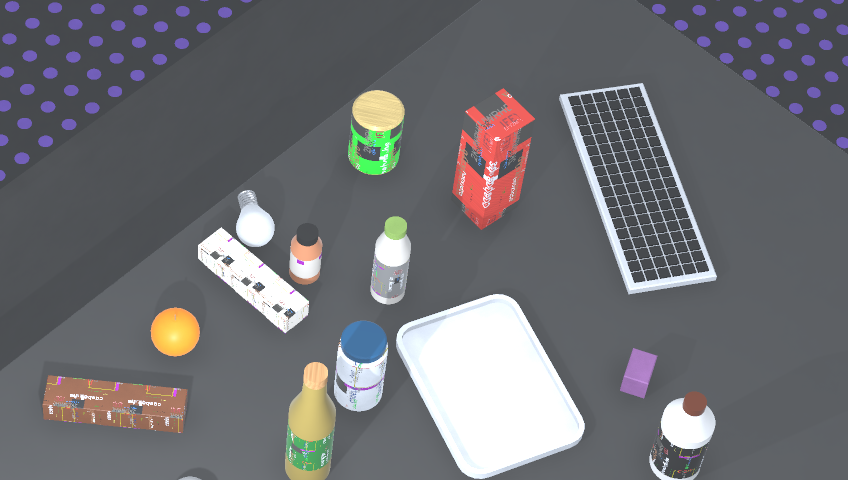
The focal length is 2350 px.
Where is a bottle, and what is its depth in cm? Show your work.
Pixel: (391, 262)
Opposite edges: (374, 258), (408, 262)
Apparent span = √((408 - 374)² + (262 - 258)²) = 34 px
Physical span ≈ 4.6 cm
Depth = focal length · physical span / apparent span = 2350 · 4.6 / 34 = 317.9 cm
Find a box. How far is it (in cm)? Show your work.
Pixel: (492, 158)
Opposite edges: (459, 152), (525, 165)
Apparent span = √((525 - 459)² + (165 - 152)²) = 67 px
Physical span ≈ 9.4 cm
Depth = focal length · physical span / apparent span = 2350 · 9.4 / 67 = 329.7 cm
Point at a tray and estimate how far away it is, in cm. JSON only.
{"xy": [489, 386], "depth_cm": 319.6}
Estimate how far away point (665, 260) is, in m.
3.33
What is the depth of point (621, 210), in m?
3.38
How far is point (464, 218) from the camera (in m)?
3.36
